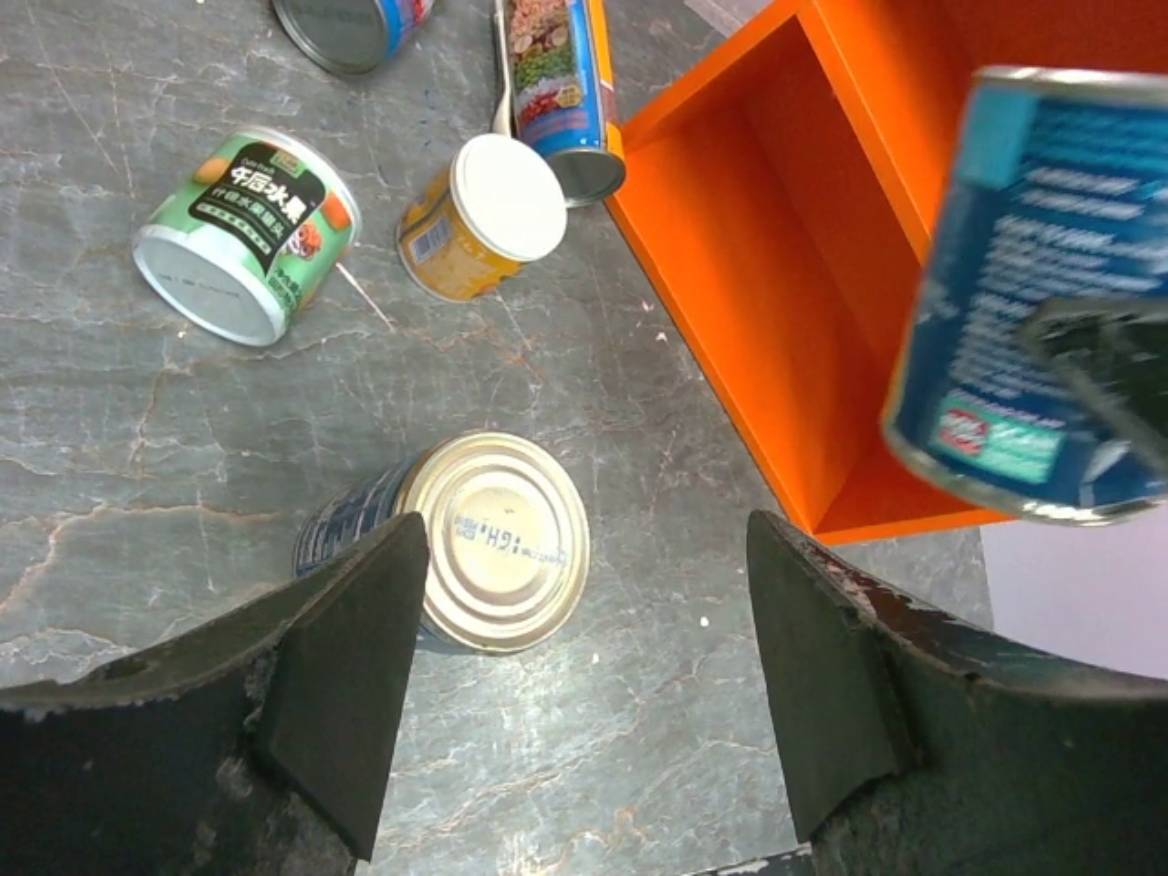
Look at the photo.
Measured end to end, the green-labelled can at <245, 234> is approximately 0.09 metres.
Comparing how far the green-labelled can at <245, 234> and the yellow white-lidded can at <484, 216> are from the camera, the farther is the yellow white-lidded can.
